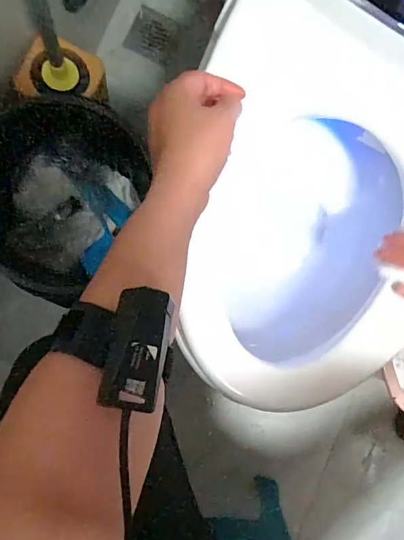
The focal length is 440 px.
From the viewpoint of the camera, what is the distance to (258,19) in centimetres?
50.0

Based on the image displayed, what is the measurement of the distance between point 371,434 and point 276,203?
56.4cm

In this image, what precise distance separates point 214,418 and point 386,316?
506 mm

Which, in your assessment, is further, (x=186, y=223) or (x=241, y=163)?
(x=241, y=163)

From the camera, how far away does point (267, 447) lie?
908 mm

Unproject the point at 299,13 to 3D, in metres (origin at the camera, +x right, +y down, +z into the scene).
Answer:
(0.108, -0.278, 0.501)

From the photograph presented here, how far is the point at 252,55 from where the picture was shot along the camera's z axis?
0.523 m

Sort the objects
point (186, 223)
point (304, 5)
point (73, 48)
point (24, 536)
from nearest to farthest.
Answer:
point (24, 536), point (186, 223), point (304, 5), point (73, 48)

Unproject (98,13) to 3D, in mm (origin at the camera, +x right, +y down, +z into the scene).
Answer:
(-181, -451, 833)

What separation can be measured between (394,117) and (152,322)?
0.462m

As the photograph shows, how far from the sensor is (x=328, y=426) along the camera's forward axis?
0.912 metres

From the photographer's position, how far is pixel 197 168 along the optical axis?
33.2 cm

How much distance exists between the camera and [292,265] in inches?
27.31

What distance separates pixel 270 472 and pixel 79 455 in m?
0.750

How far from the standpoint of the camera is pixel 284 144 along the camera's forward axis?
67.0 centimetres

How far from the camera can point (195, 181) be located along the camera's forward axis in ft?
1.092

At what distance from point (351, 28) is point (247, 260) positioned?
12.71 inches

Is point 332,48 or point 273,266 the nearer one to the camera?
point 332,48

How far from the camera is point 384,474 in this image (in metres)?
0.900

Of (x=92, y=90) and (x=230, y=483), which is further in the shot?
(x=230, y=483)

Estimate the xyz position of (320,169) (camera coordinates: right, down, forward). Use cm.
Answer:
(18.3, -15.3, 68.3)

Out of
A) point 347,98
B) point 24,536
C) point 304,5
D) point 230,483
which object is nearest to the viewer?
point 24,536

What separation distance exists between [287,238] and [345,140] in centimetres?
16.8
